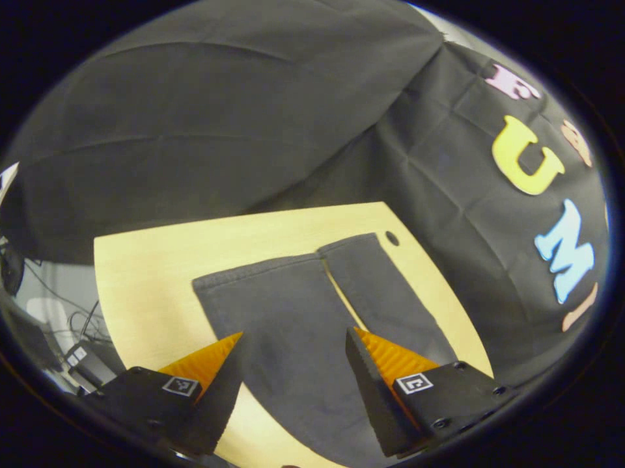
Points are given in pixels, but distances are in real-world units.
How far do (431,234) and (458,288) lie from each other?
26.1cm

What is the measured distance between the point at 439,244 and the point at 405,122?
0.552 m

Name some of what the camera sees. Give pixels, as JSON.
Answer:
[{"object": "table", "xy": [150, 286]}, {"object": "jeans", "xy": [293, 325]}]

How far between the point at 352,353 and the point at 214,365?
0.273 feet

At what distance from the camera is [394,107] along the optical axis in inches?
26.33

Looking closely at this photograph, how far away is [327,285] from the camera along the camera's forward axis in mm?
365

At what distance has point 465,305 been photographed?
604 millimetres

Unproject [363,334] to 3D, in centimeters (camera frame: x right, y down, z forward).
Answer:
(3.5, 7.5, 12.0)

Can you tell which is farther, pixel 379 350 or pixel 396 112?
pixel 396 112

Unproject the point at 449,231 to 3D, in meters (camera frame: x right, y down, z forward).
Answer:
(0.501, -0.016, 0.642)

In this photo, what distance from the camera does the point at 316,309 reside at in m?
0.321

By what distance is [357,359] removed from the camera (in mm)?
99

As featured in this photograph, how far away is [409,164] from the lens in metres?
0.711

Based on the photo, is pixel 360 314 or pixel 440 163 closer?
pixel 360 314

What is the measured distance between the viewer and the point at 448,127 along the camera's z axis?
1.781ft

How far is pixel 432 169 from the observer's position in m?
0.642

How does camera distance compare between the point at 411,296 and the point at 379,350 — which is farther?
the point at 411,296

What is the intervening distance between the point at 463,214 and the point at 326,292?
0.591m
